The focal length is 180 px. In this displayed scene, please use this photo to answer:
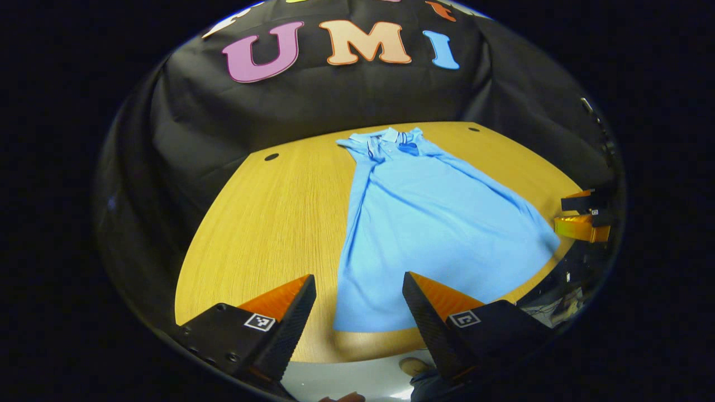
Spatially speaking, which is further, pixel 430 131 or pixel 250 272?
pixel 430 131

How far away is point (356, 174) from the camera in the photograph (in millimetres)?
346

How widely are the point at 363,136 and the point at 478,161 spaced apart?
357 millimetres

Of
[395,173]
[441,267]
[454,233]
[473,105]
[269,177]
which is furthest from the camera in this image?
[473,105]

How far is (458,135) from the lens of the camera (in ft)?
1.684

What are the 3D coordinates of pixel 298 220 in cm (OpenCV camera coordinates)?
(-9.6, 3.1, 27.5)

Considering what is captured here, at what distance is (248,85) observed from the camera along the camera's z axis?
1.331 feet

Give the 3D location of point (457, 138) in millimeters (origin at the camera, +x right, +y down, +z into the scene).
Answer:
(330, -241, 488)

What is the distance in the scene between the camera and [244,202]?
1.120ft

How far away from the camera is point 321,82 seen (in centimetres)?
48.3

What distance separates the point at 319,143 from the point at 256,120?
0.280 meters

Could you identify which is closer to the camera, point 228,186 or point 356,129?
point 228,186

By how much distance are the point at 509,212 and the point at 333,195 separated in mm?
317

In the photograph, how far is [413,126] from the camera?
0.614 m

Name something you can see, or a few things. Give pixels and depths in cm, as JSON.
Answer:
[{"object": "wooden table", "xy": [262, 223], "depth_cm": 27.8}, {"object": "light blue polo shirt", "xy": [430, 223], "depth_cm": 23.8}]

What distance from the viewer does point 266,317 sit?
6.4 centimetres

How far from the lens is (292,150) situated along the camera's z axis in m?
0.551

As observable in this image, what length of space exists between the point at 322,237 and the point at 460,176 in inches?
11.35
